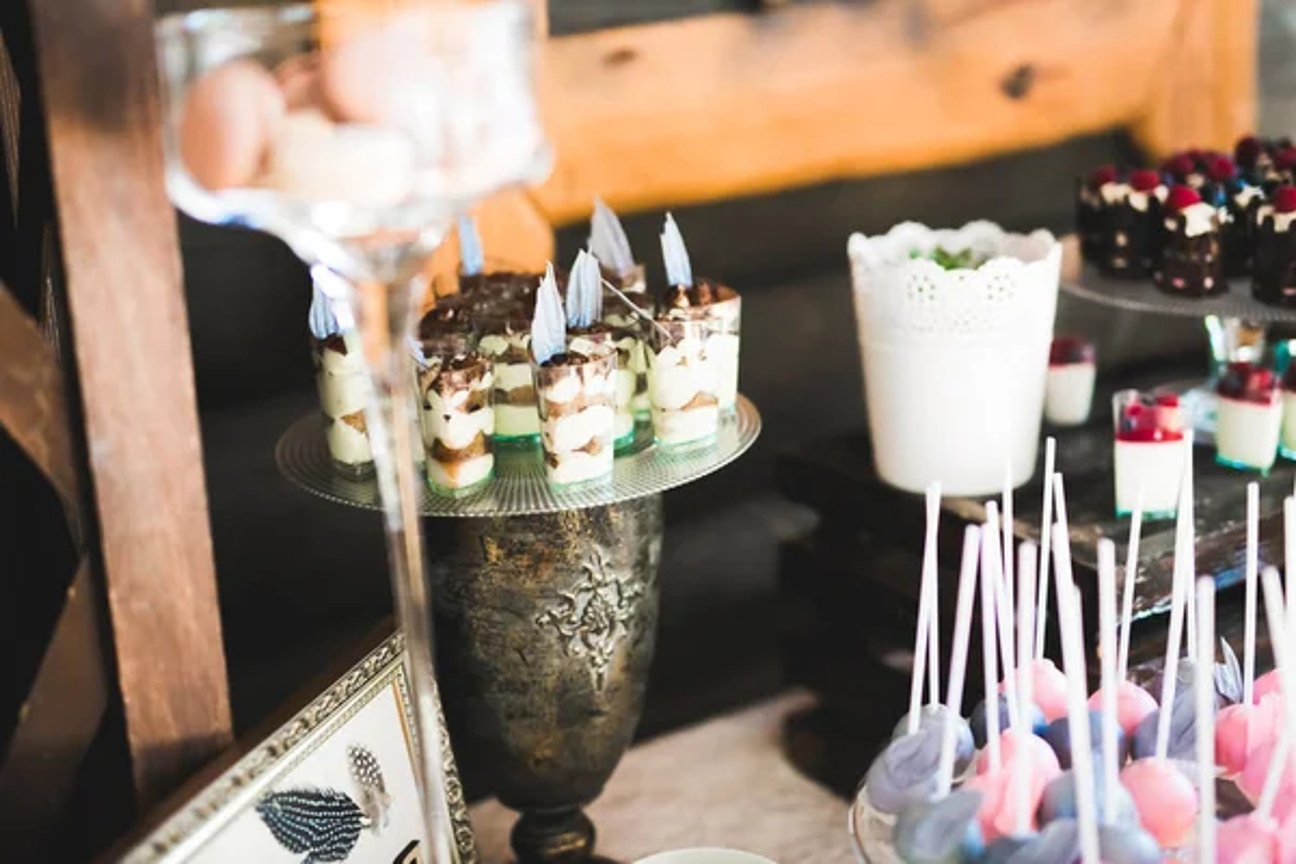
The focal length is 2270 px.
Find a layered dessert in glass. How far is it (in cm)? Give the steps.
Pixel: (340, 387)
Opposite edges: (318, 288), (357, 476)
Apparent size = sqrt((357 - 318)^2 + (476 - 288)^2) = 192 px
True size: about 10.0 cm
Depth = focal length * true size / apparent size = 2270 * 10.0 / 192 = 118.2 cm
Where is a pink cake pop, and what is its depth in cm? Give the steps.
Pixel: (1156, 774)
Opposite edges: (1161, 843), (1182, 489)
Apparent size = sqrt((1182 - 1161)^2 + (843 - 489)^2) = 355 px
True size: about 16.4 cm
Depth = focal length * true size / apparent size = 2270 * 16.4 / 355 = 104.9 cm
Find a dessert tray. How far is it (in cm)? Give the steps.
Pixel: (525, 474)
Opposite edges: (288, 478), (754, 439)
Apparent size = sqrt((754 - 288)^2 + (478 - 439)^2) = 468 px
True size: about 24.3 cm
Depth = focal length * true size / apparent size = 2270 * 24.3 / 468 = 117.9 cm
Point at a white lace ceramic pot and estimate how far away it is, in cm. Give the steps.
Pixel: (955, 353)
Opposite edges: (953, 493), (957, 230)
Apparent size = sqrt((957 - 953)^2 + (493 - 230)^2) = 263 px
True size: about 15.1 cm
Depth = focal length * true size / apparent size = 2270 * 15.1 / 263 = 130.3 cm
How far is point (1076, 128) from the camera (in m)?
1.622
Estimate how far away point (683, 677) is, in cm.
154.7
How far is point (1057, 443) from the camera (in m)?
1.433
